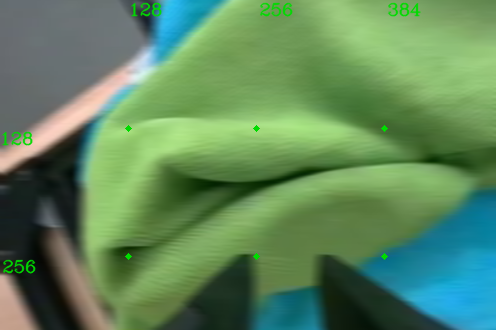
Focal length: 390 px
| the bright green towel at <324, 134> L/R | right |
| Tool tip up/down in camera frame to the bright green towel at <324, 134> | up |
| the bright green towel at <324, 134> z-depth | 16.8 centimetres |
